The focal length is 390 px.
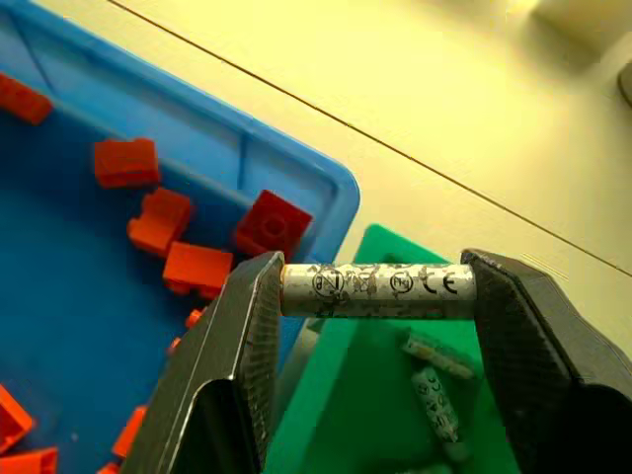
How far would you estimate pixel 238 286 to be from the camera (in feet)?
0.252

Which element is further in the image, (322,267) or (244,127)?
(244,127)

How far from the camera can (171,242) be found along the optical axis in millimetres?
203

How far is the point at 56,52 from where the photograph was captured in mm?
188

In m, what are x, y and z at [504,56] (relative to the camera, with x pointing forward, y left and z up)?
(0.355, -0.178, 0.165)

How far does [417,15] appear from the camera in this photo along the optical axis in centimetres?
34.5

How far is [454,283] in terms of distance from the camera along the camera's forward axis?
9.2cm

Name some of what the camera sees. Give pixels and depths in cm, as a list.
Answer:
- CE-marked battery (377,290): 9.4 cm

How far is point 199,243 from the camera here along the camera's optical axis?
21.3 cm

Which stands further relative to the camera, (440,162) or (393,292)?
(440,162)

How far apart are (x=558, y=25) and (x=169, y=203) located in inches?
16.16

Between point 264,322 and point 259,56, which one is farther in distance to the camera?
point 259,56

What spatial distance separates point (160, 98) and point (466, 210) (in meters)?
0.213

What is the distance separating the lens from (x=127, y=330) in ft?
0.635

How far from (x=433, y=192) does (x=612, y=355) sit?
0.228 meters

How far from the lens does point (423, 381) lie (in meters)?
0.210

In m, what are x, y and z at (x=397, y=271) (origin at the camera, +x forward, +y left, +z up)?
(0.096, -0.021, -0.009)
